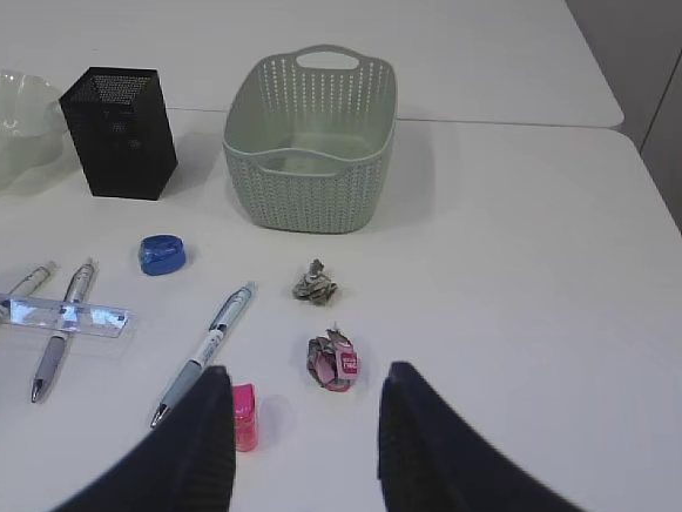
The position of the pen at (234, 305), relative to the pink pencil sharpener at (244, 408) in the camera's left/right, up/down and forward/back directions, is 0.02m to the left, 0.06m up and 0.10m forward.
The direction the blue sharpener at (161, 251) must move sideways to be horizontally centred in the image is right.
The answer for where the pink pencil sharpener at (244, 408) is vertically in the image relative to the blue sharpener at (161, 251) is down.
